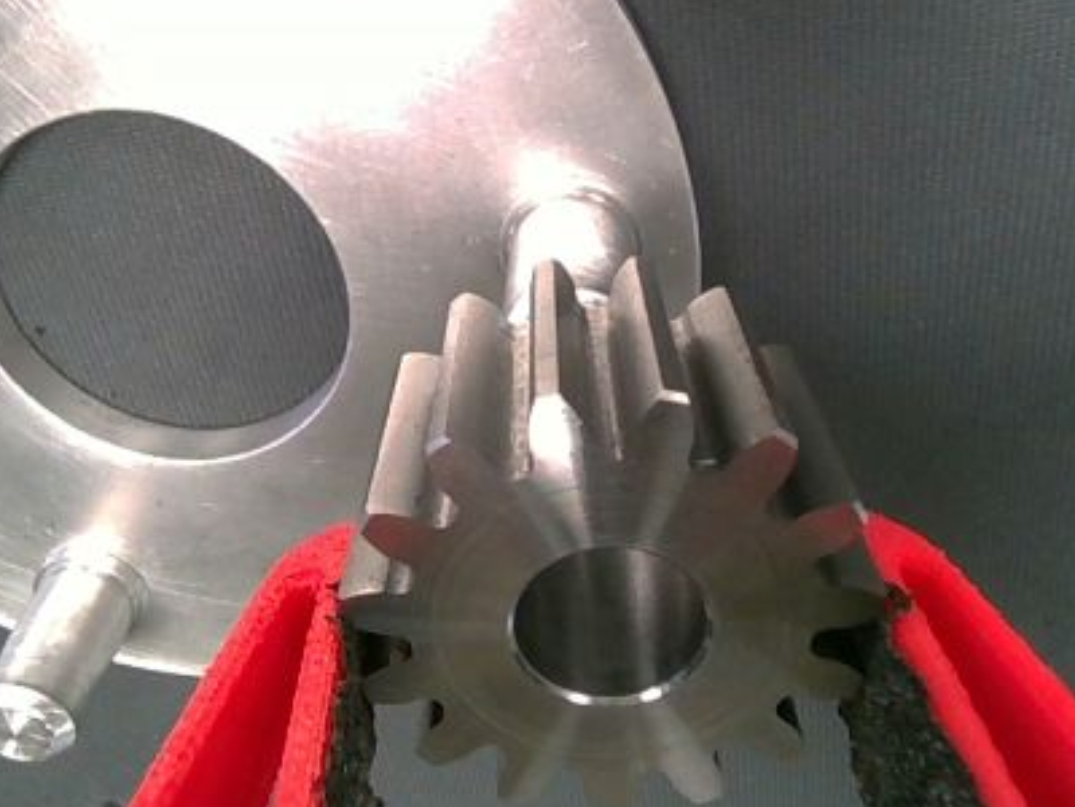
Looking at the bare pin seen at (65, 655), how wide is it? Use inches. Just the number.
0.5

